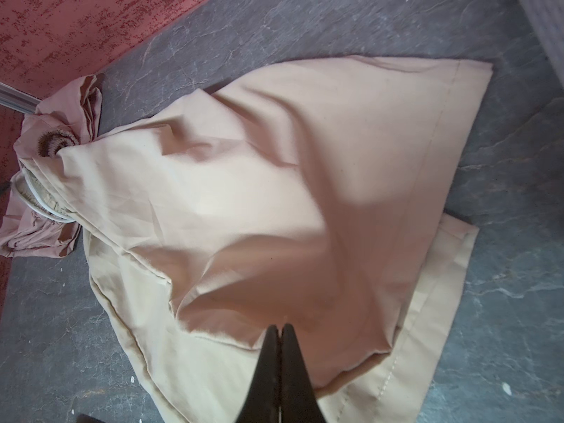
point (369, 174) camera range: 20 cm
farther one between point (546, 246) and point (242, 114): point (242, 114)
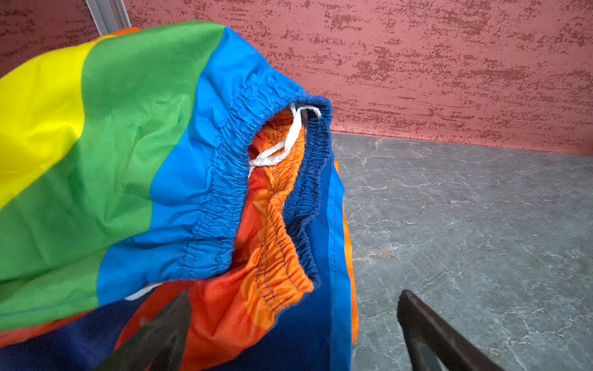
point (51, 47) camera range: 26 cm
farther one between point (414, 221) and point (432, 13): point (432, 13)
